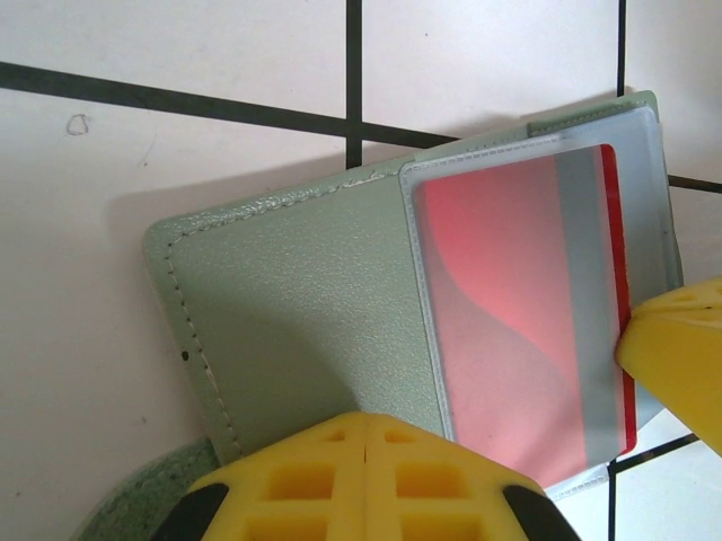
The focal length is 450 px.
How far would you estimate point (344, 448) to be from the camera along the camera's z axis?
0.248 feet

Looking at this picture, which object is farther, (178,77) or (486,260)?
(486,260)

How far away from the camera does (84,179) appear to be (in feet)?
0.240

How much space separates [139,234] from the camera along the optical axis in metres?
0.077

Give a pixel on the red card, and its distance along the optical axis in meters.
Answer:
(508, 304), 0.106 meters

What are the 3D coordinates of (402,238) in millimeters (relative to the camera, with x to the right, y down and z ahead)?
(9, -7, 93)

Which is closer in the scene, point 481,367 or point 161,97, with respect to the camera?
point 161,97

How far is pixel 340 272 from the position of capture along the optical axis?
0.088m

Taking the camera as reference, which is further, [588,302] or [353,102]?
[588,302]

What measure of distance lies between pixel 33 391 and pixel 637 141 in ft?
0.510

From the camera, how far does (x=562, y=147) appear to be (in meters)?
0.112

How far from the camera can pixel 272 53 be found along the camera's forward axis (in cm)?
8.8

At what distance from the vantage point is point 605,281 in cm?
12.0

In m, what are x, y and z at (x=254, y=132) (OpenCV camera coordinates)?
(-0.020, -0.027, 0.087)

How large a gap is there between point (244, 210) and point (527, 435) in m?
0.089

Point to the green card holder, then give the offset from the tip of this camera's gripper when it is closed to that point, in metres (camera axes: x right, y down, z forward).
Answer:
(305, 304), offset (-0.012, -0.028, -0.008)

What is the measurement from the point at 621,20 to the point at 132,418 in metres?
0.177

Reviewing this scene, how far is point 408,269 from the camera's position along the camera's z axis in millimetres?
94
